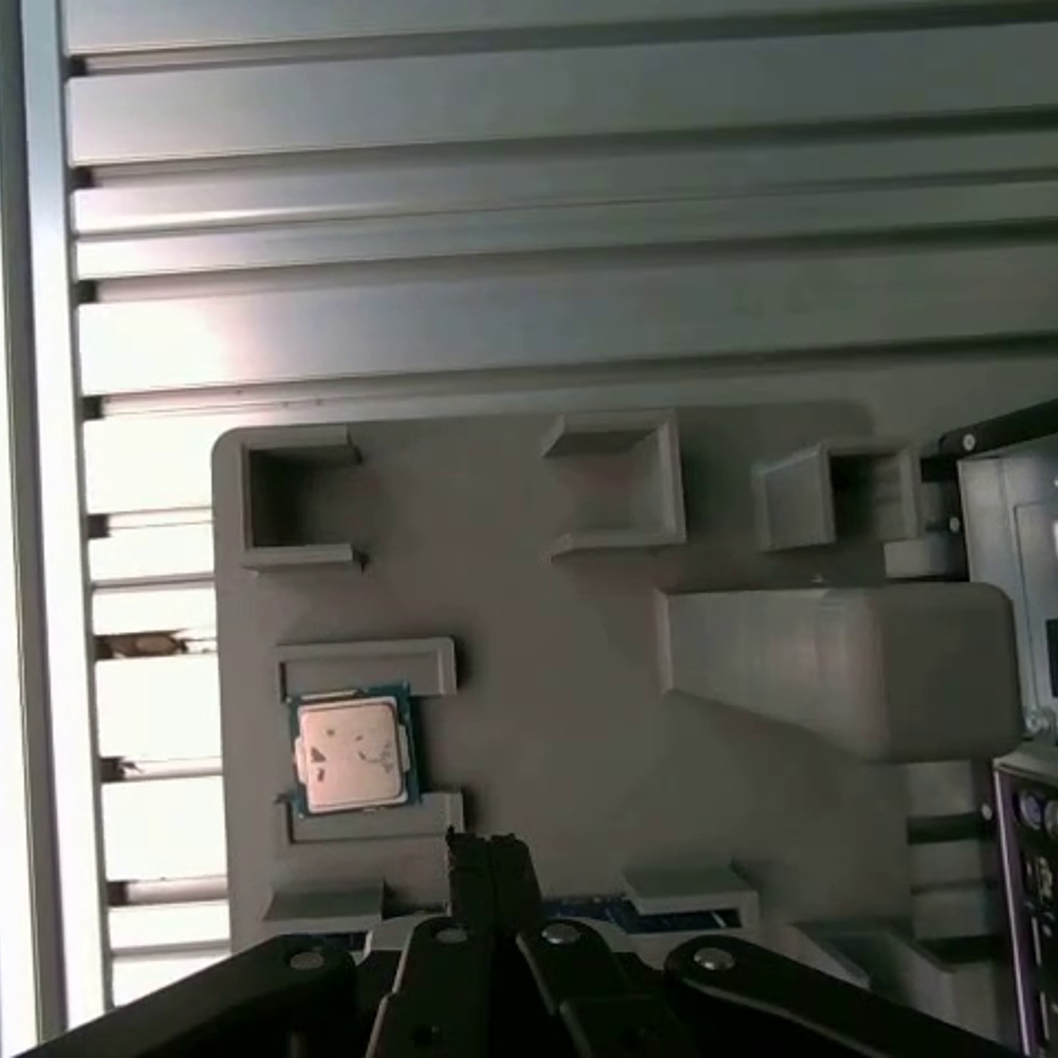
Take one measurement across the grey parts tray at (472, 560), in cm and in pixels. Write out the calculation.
Actual size ≈ 15.3 cm
Edges: (548, 417), (569, 894)
Size in the image = sqrt((569 - 548)^2 + (894 - 417)^2) = 477 px
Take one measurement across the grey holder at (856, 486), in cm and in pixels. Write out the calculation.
Actual size ≈ 4.9 cm
Edges: (755, 498), (920, 486)
Size in the image = sqrt((920 - 755)^2 + (498 - 486)^2) = 165 px
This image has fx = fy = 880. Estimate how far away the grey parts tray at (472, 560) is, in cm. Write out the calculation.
Distance = focal length * actual size / size in the image = 880 * 15.3 / 477 = 28.2 cm
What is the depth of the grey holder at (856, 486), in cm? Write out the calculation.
Distance = focal length * actual size / size in the image = 880 * 4.9 / 165 = 26.1 cm
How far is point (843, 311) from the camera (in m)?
0.295
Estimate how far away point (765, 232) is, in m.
0.297
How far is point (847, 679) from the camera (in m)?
0.147
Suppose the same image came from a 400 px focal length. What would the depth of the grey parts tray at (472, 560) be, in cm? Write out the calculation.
Distance = focal length * actual size / size in the image = 400 * 15.3 / 477 = 12.8 cm
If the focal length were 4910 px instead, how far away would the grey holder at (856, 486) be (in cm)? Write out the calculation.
Distance = focal length * actual size / size in the image = 4910 * 4.9 / 165 = 145.8 cm
